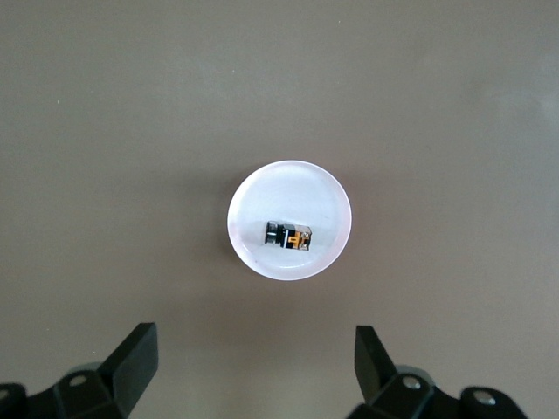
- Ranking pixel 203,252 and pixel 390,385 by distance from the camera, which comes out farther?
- Pixel 203,252 lies farther out.
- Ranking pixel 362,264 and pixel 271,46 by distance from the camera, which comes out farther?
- Pixel 362,264 lies farther out.
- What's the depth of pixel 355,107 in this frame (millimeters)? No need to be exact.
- Around 491 mm.
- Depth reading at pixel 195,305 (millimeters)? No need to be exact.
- That's 540 mm.
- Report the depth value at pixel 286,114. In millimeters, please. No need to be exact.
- 485 mm from the camera.
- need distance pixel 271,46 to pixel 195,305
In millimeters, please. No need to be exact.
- Roughly 405 mm in a straight line.
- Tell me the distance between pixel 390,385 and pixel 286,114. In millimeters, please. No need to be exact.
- Close to 427 mm.
